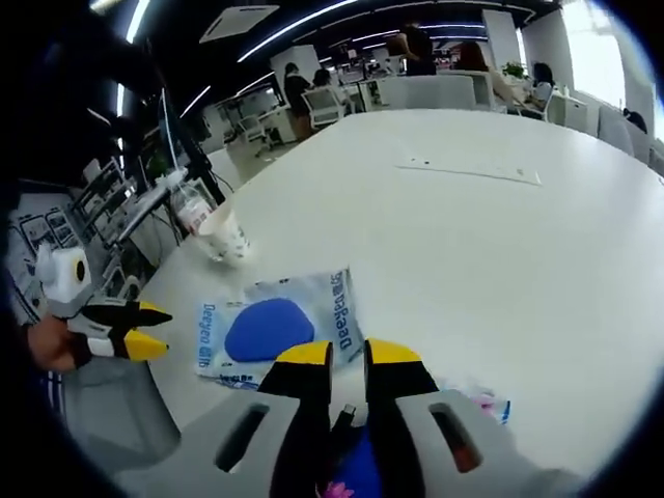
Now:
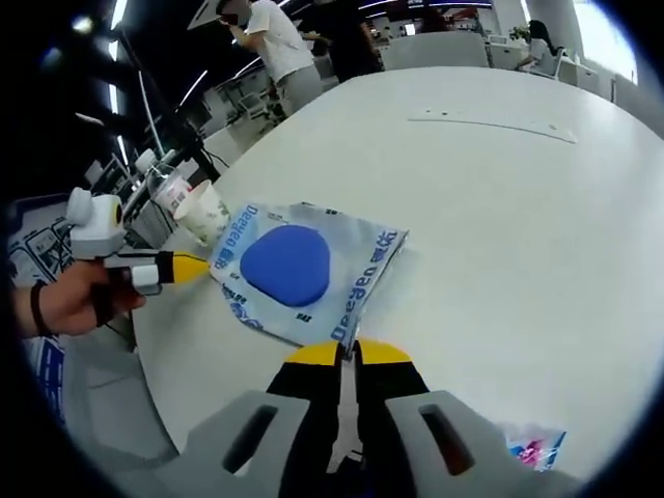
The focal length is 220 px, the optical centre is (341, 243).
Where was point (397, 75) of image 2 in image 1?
[391, 116]
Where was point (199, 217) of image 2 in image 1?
[224, 236]
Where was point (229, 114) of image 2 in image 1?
[227, 133]
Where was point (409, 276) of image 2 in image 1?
[386, 290]
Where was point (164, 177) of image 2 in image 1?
[189, 198]
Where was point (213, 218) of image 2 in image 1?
[234, 239]
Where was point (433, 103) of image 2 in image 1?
[418, 150]
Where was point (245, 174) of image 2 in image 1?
[252, 202]
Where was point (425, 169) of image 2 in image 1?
[404, 212]
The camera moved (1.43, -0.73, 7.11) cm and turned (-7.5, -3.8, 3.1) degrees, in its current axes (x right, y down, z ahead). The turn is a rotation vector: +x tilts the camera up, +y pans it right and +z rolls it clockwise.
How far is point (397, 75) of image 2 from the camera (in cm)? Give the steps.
Same point in image 1: (391, 116)
Lens distortion: too large to triangulate
Depth by eye ≈ 60.2 cm
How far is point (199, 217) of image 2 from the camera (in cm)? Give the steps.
Same point in image 1: (224, 236)
Lens distortion: too large to triangulate
Depth by eye ≈ 21.3 cm
